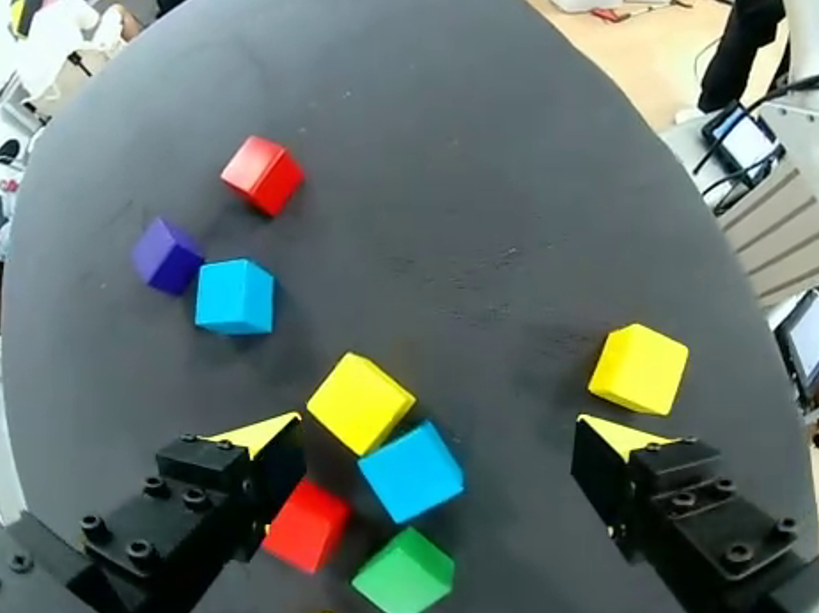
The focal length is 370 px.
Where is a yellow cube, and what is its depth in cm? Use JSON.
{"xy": [362, 403], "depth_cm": 14.0}
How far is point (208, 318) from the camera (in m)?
0.156
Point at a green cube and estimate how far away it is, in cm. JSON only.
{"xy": [405, 574], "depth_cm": 11.9}
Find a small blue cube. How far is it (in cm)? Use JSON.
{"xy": [412, 472], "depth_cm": 13.1}
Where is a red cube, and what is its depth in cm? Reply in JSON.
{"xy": [309, 525], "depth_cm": 12.8}
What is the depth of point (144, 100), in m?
0.262
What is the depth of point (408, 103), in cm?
21.5
